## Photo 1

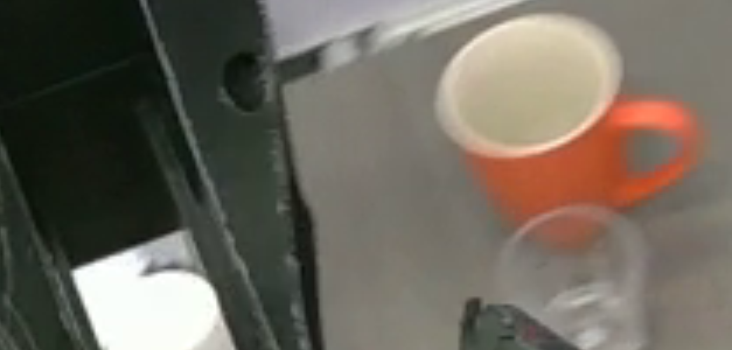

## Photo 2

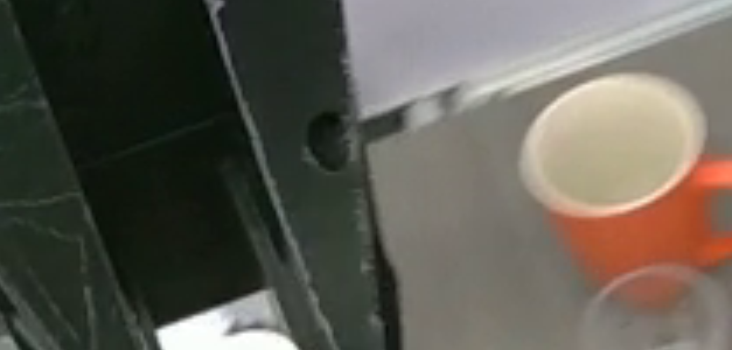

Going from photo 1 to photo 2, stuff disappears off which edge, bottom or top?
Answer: Bottom
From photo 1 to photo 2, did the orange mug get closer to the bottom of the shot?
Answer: Yes
